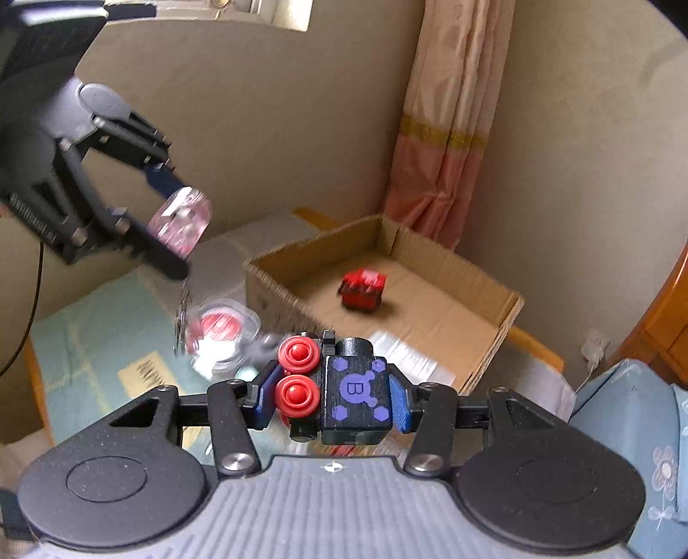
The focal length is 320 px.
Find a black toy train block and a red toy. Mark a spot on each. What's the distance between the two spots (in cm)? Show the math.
Black toy train block: at (344, 391), depth ≈ 11.9 cm
Red toy: at (362, 289), depth ≈ 38.0 cm
Offset in the image plane ≈ 5.3 cm
Depth offset = 38.0 - 11.9 = 26.1 cm
Straight-line distance = √(offset in the image plane² + depth offset²) = √(5.3² + 26.1²) = 26.6 cm
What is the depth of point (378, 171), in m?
0.87
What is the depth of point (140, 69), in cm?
30.1
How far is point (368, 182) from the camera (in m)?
0.87
